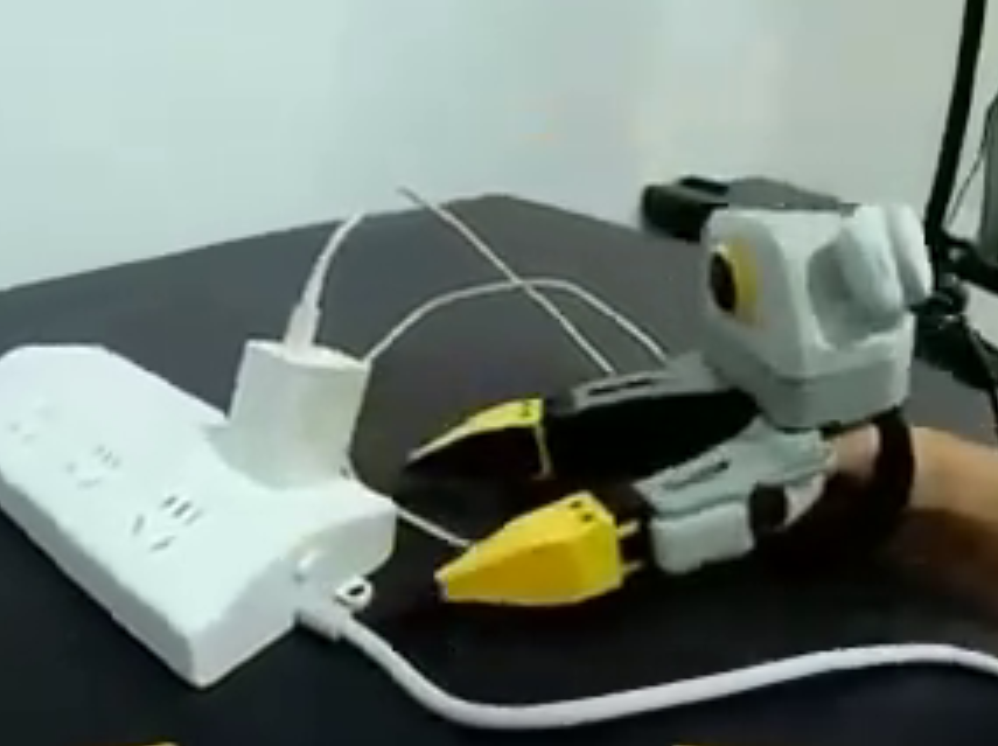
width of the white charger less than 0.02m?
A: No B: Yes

A: No

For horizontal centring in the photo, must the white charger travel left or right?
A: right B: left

A: right

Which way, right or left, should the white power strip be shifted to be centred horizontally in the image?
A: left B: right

B: right

